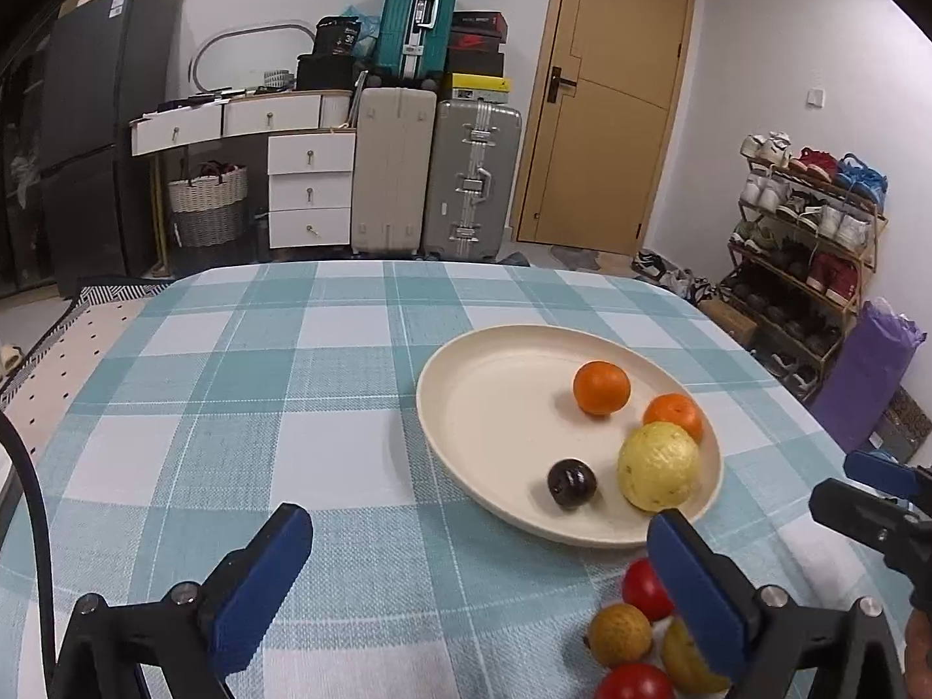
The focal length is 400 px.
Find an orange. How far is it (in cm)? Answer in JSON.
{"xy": [600, 384], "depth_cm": 25.1}
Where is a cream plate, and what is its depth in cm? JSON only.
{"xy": [498, 410], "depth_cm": 26.0}
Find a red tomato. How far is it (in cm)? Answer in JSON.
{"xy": [632, 697], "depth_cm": 10.3}
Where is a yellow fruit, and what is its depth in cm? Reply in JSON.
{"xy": [658, 464], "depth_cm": 18.3}
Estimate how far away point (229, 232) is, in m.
1.312
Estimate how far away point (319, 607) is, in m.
0.143
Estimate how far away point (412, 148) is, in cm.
133.3
